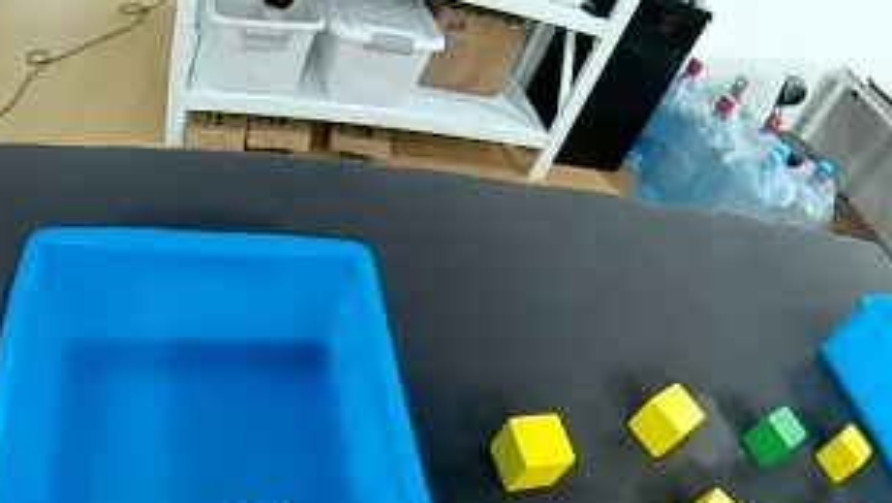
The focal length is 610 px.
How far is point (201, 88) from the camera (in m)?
1.342
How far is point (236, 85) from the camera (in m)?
1.375
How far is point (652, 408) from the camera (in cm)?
36.9
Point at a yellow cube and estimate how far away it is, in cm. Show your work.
Location: (533, 452)
Edge pixels: (495, 456), (570, 446)
Span in pixels = √((570 - 495)² + (456 - 446)²) = 76 px
True span ≈ 4.0 cm
Distance = focal length × true span / span in pixels = 610 × 4.0 / 76 = 32.1 cm
